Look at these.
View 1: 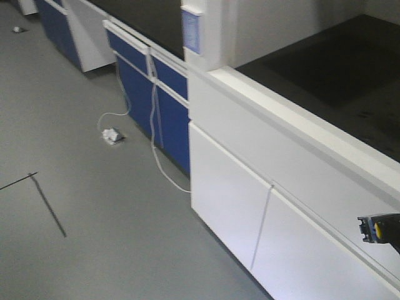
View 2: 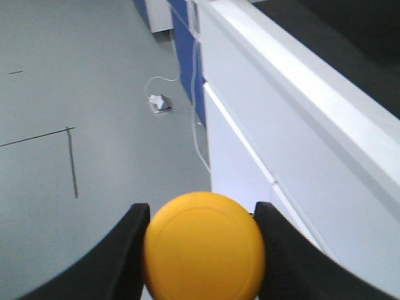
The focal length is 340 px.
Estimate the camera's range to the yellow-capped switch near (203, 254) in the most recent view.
That's 9.9 cm.
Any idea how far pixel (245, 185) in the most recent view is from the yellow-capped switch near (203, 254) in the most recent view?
It comes to 72.2 cm.
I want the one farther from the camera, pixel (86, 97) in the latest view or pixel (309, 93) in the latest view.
The more distant is pixel (86, 97) in the latest view.
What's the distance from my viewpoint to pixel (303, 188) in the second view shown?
I'd estimate 51.6 cm.
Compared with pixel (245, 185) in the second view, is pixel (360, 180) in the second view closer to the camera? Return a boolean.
True
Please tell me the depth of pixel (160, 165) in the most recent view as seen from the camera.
I'd say 156.9 cm.
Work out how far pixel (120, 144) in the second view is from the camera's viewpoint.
167.9 cm or so.
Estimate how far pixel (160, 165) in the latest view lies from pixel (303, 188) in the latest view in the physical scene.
Around 110.8 cm.
